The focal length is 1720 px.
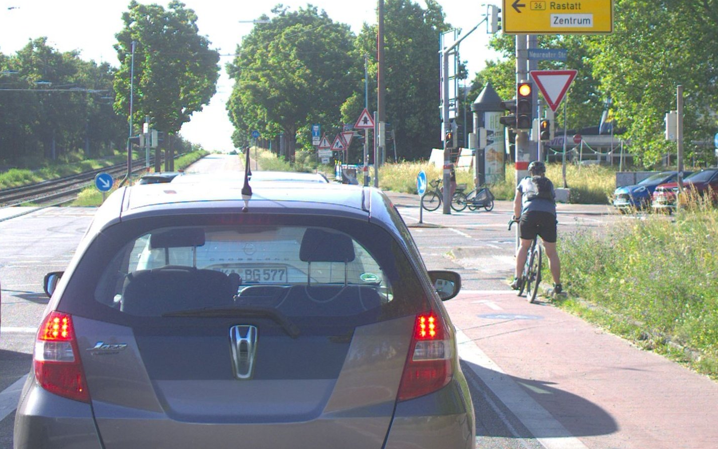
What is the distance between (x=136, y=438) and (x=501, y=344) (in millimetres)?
10280

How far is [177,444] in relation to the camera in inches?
229

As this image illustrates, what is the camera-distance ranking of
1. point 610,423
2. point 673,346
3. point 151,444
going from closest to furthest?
1. point 151,444
2. point 610,423
3. point 673,346

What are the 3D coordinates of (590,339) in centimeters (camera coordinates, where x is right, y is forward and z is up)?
(222, 1654, -110)

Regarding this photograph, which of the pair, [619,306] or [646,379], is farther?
[619,306]

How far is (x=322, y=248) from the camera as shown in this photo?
291 inches

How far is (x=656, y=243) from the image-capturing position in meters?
23.4

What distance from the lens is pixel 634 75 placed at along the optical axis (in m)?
79.3

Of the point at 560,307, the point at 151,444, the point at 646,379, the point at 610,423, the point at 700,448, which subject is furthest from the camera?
the point at 560,307

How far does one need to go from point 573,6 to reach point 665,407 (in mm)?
18993

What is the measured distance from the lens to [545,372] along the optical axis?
1382 cm

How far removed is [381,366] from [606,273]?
13.9 metres

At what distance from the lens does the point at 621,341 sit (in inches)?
651

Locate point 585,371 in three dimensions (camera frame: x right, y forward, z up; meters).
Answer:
(1.82, 13.86, -1.18)

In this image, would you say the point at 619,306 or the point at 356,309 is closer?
the point at 356,309

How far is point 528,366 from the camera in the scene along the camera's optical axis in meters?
14.2

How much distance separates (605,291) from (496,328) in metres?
2.24

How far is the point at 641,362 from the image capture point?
1466 centimetres

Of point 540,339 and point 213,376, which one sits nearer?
point 213,376

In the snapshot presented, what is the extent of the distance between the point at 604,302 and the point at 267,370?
14.0 metres

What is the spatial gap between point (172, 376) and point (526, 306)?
14.6 meters

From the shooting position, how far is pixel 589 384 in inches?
518

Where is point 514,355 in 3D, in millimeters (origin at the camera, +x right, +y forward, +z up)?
(1357, 15067, -1137)
